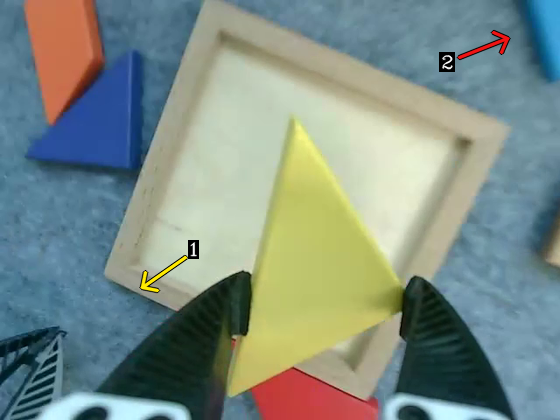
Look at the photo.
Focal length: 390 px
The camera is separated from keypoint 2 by 14.6 cm.
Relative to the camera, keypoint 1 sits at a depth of 16.5 cm.
